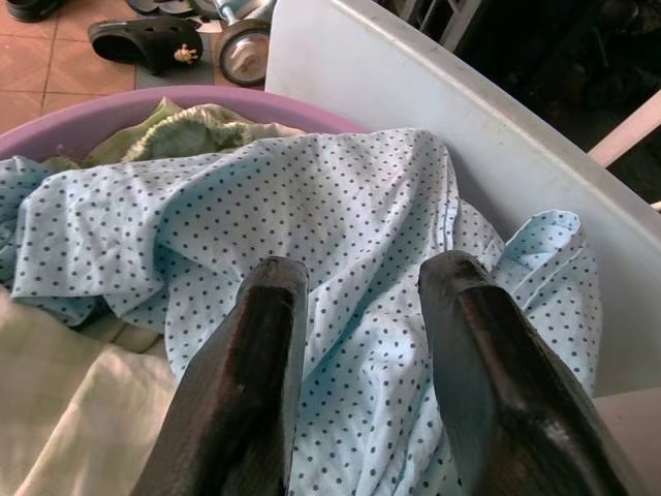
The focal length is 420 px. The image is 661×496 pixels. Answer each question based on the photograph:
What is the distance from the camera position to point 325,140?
8.80 inches

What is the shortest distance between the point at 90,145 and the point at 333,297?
0.172 m

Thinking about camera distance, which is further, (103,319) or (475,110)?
(475,110)

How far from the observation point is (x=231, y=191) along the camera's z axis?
176 millimetres

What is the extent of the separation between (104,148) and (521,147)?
0.242m

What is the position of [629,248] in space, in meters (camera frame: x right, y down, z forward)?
(0.166, 0.002, 0.229)

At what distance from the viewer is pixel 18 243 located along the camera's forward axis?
0.562ft

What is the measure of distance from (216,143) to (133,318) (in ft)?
0.404

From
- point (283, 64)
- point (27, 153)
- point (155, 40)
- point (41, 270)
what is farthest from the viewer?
point (155, 40)

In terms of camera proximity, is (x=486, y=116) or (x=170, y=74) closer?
(x=486, y=116)

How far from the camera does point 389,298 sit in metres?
0.189

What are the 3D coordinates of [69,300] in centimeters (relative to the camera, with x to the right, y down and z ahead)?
(-10.7, 2.3, 17.2)

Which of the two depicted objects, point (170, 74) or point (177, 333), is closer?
point (177, 333)

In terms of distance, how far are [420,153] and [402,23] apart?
0.087m

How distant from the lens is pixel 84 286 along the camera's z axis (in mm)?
161

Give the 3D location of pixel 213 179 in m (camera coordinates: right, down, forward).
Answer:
(-0.047, -0.027, 0.172)

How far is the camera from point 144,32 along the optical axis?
95.2 cm

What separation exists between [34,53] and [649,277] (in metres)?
1.235

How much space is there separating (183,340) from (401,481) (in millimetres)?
96

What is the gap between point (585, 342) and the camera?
0.180m

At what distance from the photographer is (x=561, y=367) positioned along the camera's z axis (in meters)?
0.062

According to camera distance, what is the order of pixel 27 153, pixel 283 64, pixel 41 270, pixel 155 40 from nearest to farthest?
pixel 41 270, pixel 27 153, pixel 283 64, pixel 155 40

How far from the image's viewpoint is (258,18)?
38.84 inches
